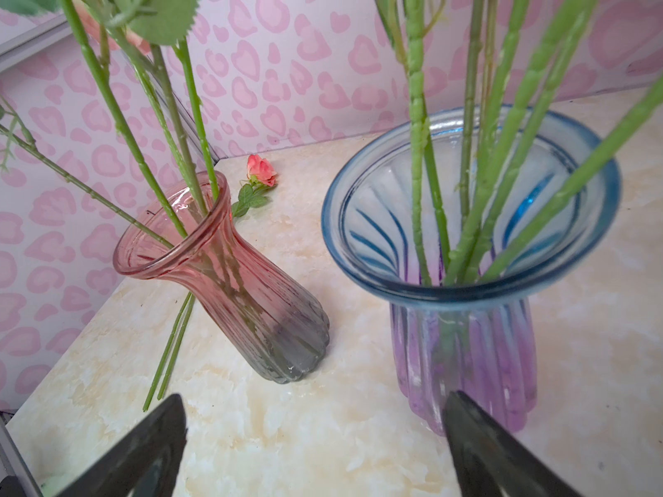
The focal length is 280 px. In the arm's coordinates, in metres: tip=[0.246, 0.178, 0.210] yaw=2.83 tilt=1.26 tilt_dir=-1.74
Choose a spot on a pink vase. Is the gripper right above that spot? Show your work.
Pink vase: pixel (267, 314)
Where the gripper would land: (414, 481)
Gap right in the picture ≈ -0.088 m
Gap up in the picture ≈ 0.109 m
Picture right, in the arm's axes = (cos(yaw), sin(yaw)) = (cos(2.83), sin(2.83)) = (-0.952, 0.307)
Picture up, in the arm's axes = (-sin(yaw), cos(yaw)) = (-0.307, -0.952)
Move = gap right × picture right + gap up × picture up = -0.088 × (-0.952, 0.307) + 0.109 × (-0.307, -0.952) = (0.050, -0.131) m
Target = tip + move = (0.246, 0.178) + (0.050, -0.131) = (0.296, 0.047) m
Distance to move = √(0.050² + (-0.131)²) = 0.140 m
Lined up (within 0.02 m)? 0.140 ≥ 0.02, so no
